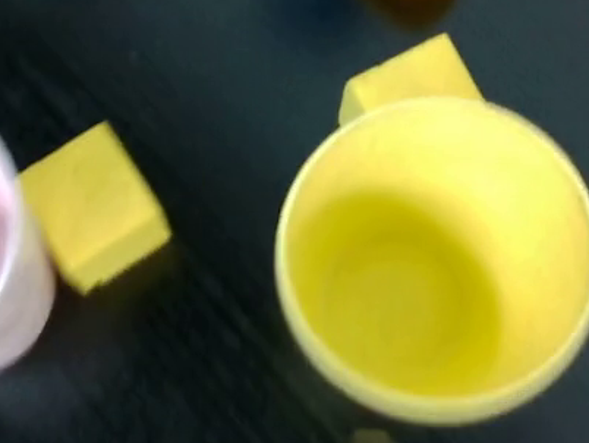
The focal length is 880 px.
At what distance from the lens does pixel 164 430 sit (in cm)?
30.4

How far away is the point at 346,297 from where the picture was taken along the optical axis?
315 millimetres

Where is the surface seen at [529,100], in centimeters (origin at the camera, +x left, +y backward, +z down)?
(-8.9, -35.0, -4.6)

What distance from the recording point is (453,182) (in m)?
0.29

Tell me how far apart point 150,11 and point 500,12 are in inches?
5.42

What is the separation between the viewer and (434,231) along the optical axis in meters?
0.31

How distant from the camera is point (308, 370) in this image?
0.31 m

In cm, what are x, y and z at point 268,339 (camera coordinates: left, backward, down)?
(0.9, -31.6, 4.2)

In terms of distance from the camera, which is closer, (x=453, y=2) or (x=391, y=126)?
(x=391, y=126)

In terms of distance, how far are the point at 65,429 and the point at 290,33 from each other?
0.572 ft

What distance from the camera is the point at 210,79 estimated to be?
34.6 cm

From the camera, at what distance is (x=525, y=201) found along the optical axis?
10.84 inches

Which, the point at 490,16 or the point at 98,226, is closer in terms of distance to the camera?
the point at 98,226

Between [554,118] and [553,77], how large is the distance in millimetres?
17

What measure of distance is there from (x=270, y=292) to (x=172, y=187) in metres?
0.06

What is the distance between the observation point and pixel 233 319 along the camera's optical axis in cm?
31.7

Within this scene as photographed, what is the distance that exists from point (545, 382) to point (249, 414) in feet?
0.36

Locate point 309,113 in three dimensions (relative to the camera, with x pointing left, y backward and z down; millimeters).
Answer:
(-6, -345, -42)

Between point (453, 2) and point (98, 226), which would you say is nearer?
point (98, 226)

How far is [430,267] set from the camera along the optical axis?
1.042ft

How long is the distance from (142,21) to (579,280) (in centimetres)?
19.6
